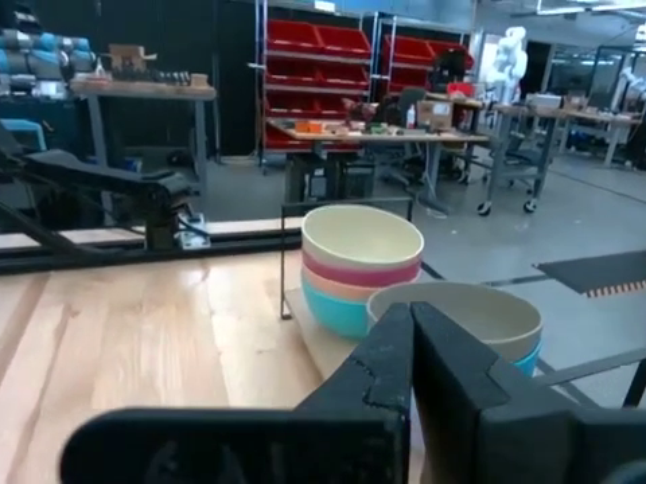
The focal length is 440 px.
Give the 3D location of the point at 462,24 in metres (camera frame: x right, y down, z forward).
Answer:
(1.672, -2.602, 5.082)

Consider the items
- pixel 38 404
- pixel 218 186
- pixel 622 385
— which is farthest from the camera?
pixel 218 186

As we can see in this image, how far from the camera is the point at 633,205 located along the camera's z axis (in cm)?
422.9

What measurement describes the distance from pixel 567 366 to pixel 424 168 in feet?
8.417

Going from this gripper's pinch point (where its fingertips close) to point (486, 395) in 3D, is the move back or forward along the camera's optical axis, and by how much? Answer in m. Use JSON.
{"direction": "back", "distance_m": 0.049}

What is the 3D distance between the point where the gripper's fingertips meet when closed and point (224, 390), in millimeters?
459

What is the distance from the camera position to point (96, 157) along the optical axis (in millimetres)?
2821

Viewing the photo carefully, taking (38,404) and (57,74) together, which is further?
(57,74)

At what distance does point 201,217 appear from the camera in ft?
3.159

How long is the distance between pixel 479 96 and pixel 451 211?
101.7cm

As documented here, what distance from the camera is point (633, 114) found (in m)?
5.351

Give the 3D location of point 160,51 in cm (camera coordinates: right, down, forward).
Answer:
(-142.8, -169.1, 401.8)

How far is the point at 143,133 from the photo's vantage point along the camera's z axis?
3.565m

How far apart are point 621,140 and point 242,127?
5.109m

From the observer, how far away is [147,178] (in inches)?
31.63

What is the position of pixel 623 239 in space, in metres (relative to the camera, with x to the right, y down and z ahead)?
(2.460, -0.017, 3.329)

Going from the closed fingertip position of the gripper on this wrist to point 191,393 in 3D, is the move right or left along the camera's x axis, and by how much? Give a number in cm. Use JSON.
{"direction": "left", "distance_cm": 17.0}

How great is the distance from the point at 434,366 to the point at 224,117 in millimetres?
4745

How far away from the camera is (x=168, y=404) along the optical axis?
1.629ft

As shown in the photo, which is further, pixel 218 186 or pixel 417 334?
pixel 218 186

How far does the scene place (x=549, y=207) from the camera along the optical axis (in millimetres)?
4044

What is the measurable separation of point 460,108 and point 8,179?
10.728 ft

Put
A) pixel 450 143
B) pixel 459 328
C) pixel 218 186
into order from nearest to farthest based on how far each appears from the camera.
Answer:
pixel 459 328
pixel 450 143
pixel 218 186

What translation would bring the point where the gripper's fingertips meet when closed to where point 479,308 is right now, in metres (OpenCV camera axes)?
(0.133, 0.046, 0.305)

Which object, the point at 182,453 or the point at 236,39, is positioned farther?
the point at 236,39

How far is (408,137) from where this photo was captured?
326.0 centimetres

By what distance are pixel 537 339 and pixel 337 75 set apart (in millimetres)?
4411
